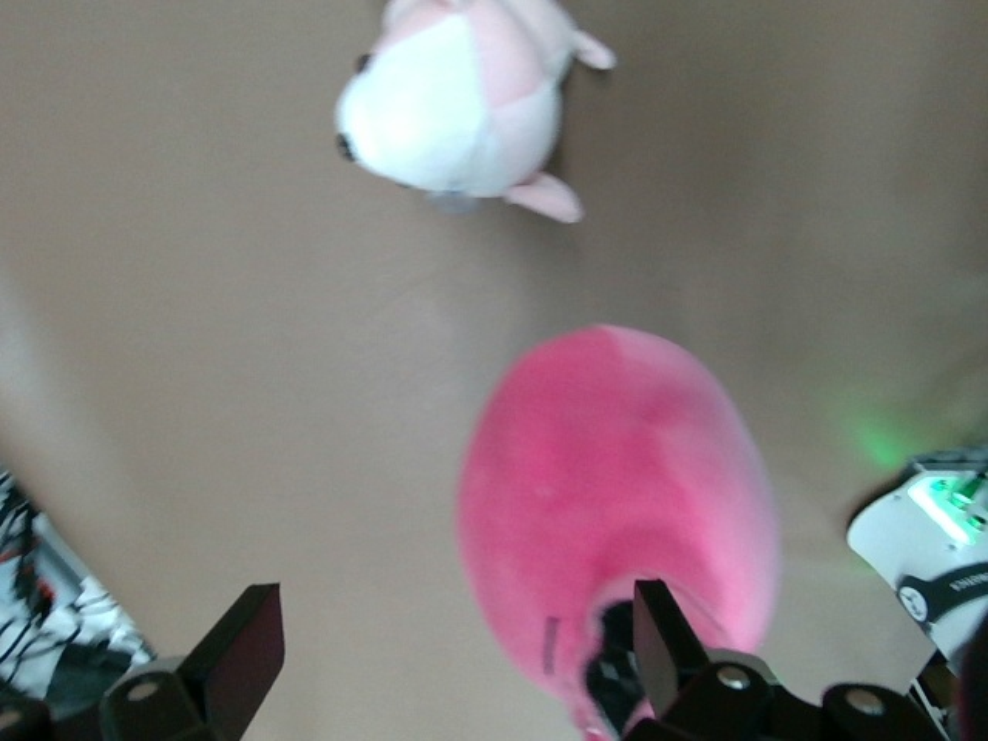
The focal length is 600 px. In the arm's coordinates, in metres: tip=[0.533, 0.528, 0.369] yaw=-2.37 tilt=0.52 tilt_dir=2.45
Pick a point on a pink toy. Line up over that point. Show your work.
Pink toy: at (618, 493)
Spot straight below the gripper: (445, 166)
Error right in the picture: about 0.057 m
Error up in the picture: about -0.013 m
Picture right, in the arm's axes = (cos(yaw), sin(yaw)) = (cos(-2.37), sin(-2.37)) = (-0.717, -0.697)
Picture up, in the arm's axes = (-sin(yaw), cos(yaw)) = (0.697, -0.717)
Move = error right * picture right + error up * picture up = 0.057 * (-0.717, -0.697) + (-0.013) * (0.697, -0.717) = (-0.050, -0.030) m
New position = tip + move = (0.533, 0.528) + (-0.050, -0.030) = (0.483, 0.498) m
Distance to move = sqrt((-0.050)^2 + (-0.030)^2) = 0.058 m
Lined up before moving (within 0.02 m)? 0.058 >= 0.02, so no
